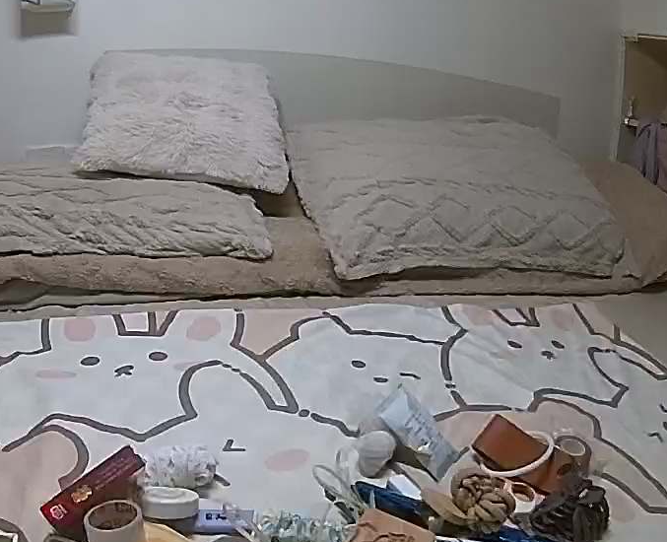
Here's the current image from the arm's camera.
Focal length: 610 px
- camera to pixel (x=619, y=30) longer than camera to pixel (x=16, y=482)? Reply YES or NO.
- YES.
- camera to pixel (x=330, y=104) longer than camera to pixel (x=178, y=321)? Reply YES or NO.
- YES.
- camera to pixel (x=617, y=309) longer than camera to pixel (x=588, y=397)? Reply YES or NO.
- YES.
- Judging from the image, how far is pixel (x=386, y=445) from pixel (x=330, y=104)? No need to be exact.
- They're about 39 in apart.
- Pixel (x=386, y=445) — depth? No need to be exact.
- 22 in, roughly.
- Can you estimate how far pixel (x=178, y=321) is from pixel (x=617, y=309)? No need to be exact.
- Straight line: 31 in.
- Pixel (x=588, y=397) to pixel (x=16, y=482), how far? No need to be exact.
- The distance is about 27 in.
